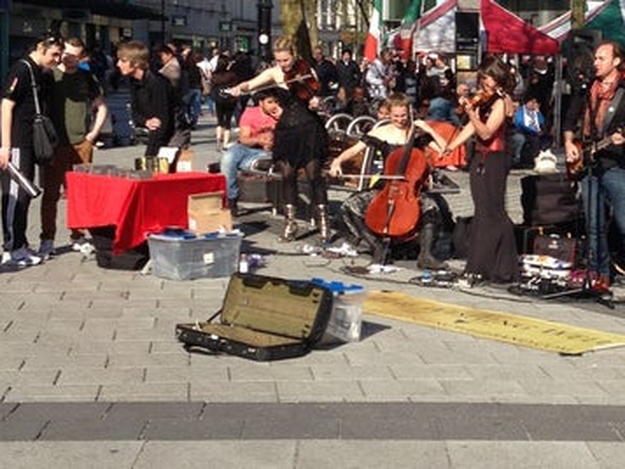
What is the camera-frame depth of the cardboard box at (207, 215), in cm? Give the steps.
Opposite edges: (186, 213), (231, 213)
Real size across the line of sight ≈ 30.2 cm
Size in the image = 231 − 186 = 45 px
Focal length ≈ 1740 px
Depth = focal length × real size ÷ size in the image = 1740 × 30.2 ÷ 45 = 1167.7 cm
